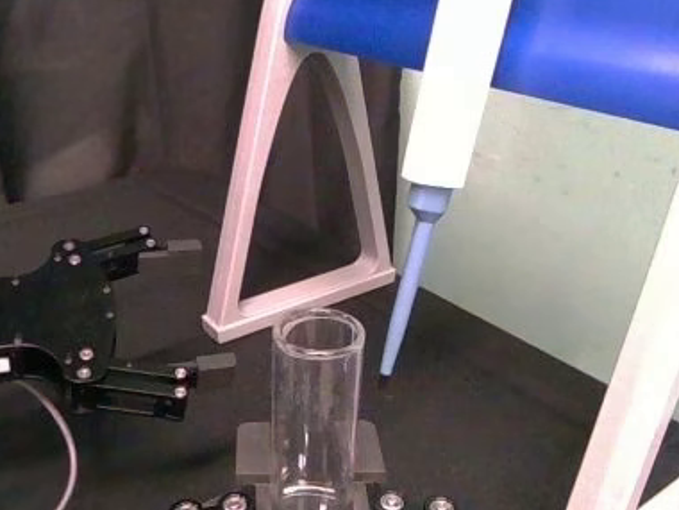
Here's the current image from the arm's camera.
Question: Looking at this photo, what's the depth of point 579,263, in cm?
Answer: 81.4

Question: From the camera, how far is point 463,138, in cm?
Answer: 31.8

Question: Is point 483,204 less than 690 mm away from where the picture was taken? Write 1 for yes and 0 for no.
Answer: 0

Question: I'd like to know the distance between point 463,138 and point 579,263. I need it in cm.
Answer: 54.1

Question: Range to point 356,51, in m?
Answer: 0.394

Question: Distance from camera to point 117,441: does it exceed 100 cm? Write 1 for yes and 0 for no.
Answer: 0

